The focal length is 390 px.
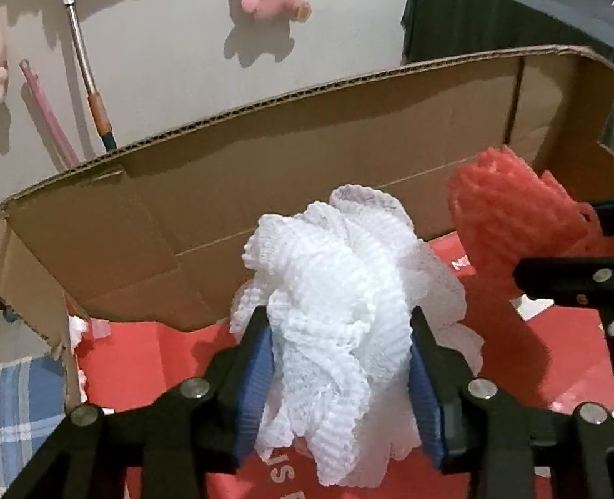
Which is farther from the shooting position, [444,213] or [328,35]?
[328,35]

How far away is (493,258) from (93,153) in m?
1.076

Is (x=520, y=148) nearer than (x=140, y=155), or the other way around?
(x=140, y=155)

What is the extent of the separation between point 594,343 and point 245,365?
0.230 metres

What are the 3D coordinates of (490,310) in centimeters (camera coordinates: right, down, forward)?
(11.7, 4.1, 22.5)

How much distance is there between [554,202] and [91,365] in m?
0.238

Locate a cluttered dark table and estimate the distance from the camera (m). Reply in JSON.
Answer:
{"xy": [553, 17], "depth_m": 0.518}

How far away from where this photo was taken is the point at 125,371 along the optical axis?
189 mm

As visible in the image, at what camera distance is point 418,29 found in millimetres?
949

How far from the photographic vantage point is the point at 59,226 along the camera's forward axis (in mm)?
151

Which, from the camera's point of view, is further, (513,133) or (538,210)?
(513,133)

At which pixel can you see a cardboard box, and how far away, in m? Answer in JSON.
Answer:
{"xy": [273, 174], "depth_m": 0.176}

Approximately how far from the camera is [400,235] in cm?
12.0

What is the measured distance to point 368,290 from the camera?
10.3cm

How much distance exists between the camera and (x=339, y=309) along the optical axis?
102mm

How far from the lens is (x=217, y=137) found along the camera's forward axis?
5.98 inches

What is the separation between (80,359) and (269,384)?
0.427ft

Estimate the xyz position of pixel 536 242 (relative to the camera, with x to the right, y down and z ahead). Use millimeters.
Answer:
(93, -1, 137)

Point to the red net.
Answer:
(508, 218)

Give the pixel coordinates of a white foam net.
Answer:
(336, 304)

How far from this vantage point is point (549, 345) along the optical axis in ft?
0.662
